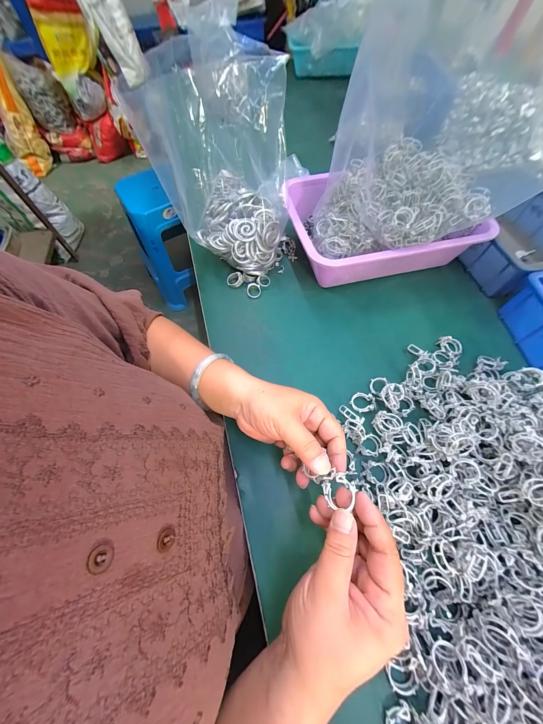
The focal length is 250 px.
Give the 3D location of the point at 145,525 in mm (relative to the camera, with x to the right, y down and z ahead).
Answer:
(-79, 103, 155)

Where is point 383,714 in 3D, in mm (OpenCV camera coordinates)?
(94, 297, 207)

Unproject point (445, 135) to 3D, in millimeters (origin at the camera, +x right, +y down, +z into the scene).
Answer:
(462, -600, 653)

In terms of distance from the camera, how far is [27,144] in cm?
168.5

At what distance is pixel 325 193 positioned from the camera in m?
0.40

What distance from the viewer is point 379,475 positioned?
0.956 ft

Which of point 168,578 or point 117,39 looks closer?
point 168,578

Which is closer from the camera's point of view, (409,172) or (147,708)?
(147,708)

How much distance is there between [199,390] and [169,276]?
1.07 m

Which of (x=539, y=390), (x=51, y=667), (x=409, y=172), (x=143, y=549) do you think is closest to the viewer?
(x=51, y=667)

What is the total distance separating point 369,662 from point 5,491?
0.22 meters

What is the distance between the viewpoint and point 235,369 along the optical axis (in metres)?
0.27

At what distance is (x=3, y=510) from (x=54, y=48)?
2401mm

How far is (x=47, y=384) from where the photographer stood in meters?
0.15

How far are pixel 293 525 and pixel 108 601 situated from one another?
0.620 feet

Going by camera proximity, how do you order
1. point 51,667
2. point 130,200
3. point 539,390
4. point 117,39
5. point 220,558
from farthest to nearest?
point 117,39 > point 130,200 > point 539,390 > point 220,558 > point 51,667

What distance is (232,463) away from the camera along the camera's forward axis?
298 mm

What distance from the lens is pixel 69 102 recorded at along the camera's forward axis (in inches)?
63.93

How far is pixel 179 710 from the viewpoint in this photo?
0.13m

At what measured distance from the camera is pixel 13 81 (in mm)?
1463

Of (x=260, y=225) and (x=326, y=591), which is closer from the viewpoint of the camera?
(x=326, y=591)

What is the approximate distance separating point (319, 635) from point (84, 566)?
5.57 inches

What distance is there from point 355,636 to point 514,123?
3.095ft
